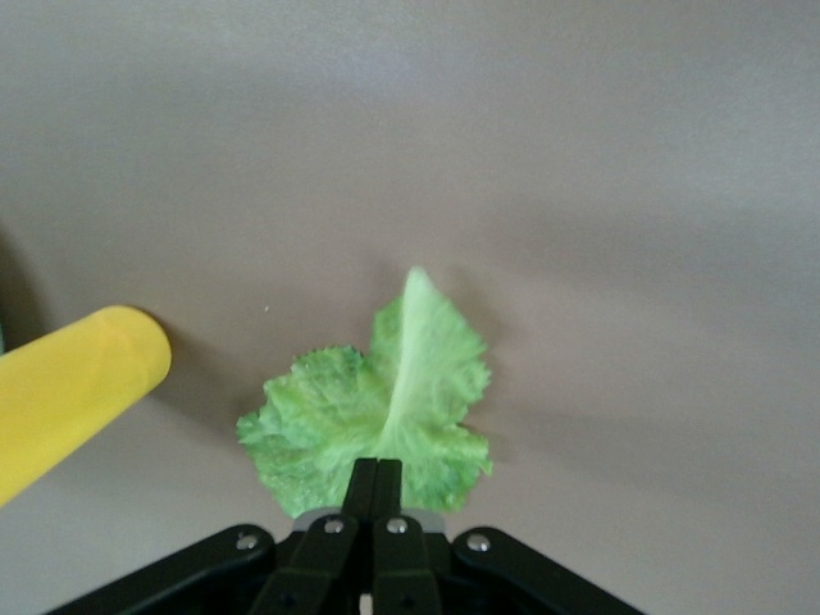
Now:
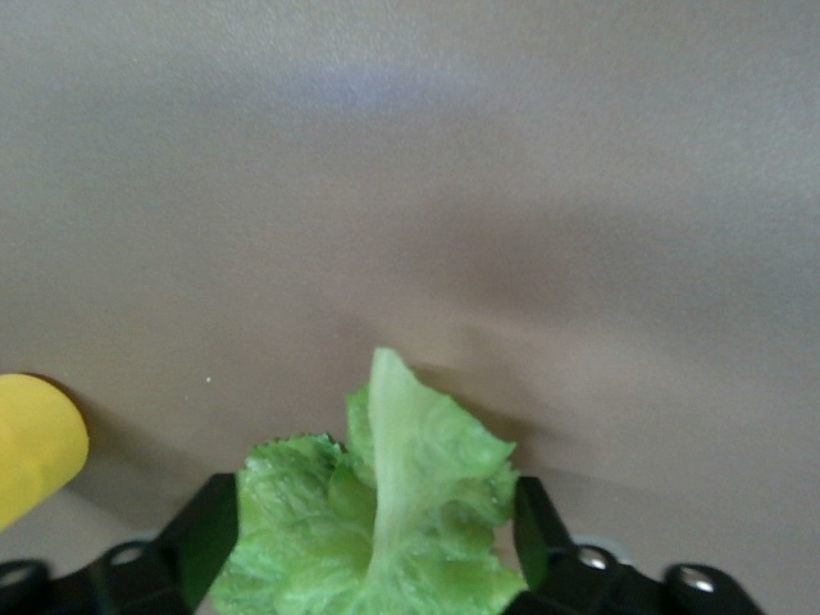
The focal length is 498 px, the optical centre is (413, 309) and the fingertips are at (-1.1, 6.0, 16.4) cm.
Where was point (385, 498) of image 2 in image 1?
[403, 369]
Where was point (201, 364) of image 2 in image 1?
[261, 297]
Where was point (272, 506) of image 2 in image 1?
[311, 397]
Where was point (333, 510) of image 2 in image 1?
[355, 396]
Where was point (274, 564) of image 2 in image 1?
[316, 432]
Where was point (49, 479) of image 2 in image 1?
[151, 378]
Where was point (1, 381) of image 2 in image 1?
[113, 309]
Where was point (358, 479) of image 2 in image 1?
[375, 372]
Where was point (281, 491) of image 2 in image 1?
[316, 387]
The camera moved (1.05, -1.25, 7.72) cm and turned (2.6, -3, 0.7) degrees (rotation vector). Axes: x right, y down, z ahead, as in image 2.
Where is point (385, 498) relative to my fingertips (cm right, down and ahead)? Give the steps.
Same point in image 1: (403, 369)
Lens distortion: small
Corrected for the turn = (403, 369) rotated by (-2.6, 3, -0.7) degrees = (430, 392)
Shift in y = 392 - 498 = -106 px
Pixels from centre = 392 - 309 = 83 px
Depth = (focal length * move down - pixels from centre * move ahead) / shift = (498 * (-1.25) - 83 * 7.72) / (-106) = (-622.5 - 640.76) / (-106) = -1263.26 / (-106) = 11.9 cm
Right of the camera = (x - centre x) * depth / focal length = (385 - 413) * 11.9 / 498 = -0.7 cm
Down from the camera = (y - centre y) * depth / focal length = (498 - 309) * 11.9 / 498 = 4.5 cm
From the fingertips = (right, down, depth) - fingertips = (-0.7, 4.5, 11.9) - (-1.1, 6.0, 16.4) = (0.4, -1.5, -4.5) cm
Is that point where the fingertips would close? no
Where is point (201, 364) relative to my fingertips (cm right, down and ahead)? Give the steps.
Same point in image 1: (261, 297)
Lens distortion: small
Corrected for the turn = (261, 297) rotated by (-2.6, 3, -0.7) degrees = (289, 321)
Shift in x = 289 - 201 = 88 px
Pixels from centre = 289 - 413 = -124 px
Depth = (focal length * move right - pixels from centre * move ahead) / shift = (498 * 1.05 - (-124) * 7.72) / 88 = (522.9 - (-957.28)) / 88 = 1480.18 / 88 = 16.8 cm
Right of the camera = (x - centre x) * depth / focal length = (201 - 413) * 16.8 / 498 = -7.2 cm
Down from the camera = (y - centre y) * depth / focal length = (364 - 309) * 16.8 / 498 = 1.9 cm
From the fingertips = (right, down, depth) - fingertips = (-7.2, 1.9, 16.8) - (-1.1, 6.0, 16.4) = (-6.1, -4.1, 0.4) cm
Is that point where the fingertips would close? no
